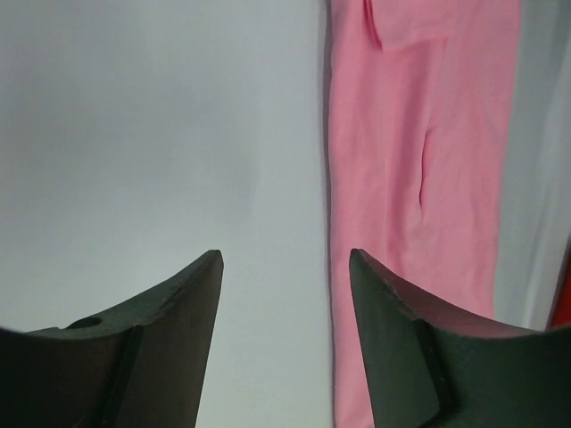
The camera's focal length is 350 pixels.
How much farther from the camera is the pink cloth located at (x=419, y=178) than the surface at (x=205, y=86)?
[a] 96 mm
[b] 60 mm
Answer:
[a]
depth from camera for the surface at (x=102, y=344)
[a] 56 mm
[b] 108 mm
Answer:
[a]
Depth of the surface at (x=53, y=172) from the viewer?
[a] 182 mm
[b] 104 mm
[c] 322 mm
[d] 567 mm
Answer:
[a]
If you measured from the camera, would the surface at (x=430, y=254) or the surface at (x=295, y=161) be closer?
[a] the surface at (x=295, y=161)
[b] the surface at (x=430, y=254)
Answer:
[a]
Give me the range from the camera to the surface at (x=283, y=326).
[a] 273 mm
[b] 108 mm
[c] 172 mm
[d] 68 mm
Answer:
[a]
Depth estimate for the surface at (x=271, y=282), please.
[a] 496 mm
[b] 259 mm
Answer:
[b]
